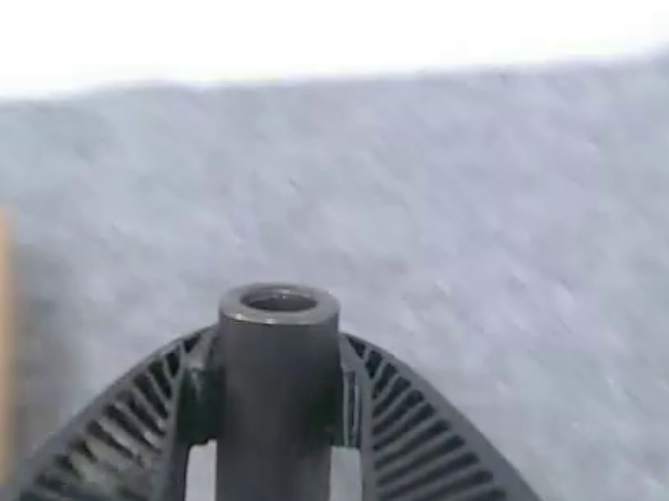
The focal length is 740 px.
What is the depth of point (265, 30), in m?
0.418
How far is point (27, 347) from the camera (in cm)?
25.9
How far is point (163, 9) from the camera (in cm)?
39.2
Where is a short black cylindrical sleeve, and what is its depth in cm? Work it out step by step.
Location: (273, 426)
Edge pixels: (219, 410), (342, 410)
Size in the image = 342 − 219 = 123 px
True size ≈ 1.8 cm
Distance from the camera = focal length × true size / size in the image = 740 × 1.8 / 123 = 10.8 cm
